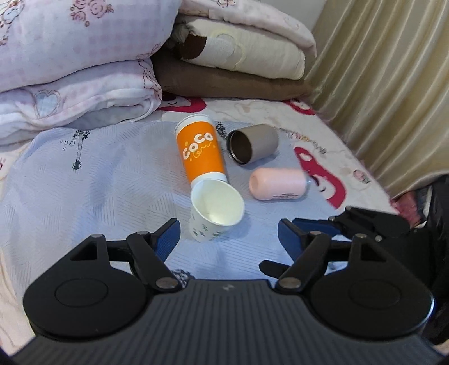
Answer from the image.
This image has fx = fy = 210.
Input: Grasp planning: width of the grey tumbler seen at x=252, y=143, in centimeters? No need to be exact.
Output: 7 centimeters
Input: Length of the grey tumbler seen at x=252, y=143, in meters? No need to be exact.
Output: 0.11 meters
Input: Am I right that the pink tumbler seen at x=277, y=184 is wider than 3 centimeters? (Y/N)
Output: Y
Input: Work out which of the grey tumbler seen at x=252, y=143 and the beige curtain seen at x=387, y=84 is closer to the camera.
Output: The grey tumbler
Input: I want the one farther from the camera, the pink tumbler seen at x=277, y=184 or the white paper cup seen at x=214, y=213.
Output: The pink tumbler
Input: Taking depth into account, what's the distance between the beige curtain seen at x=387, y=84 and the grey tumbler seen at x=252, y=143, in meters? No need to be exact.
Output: 0.88 meters
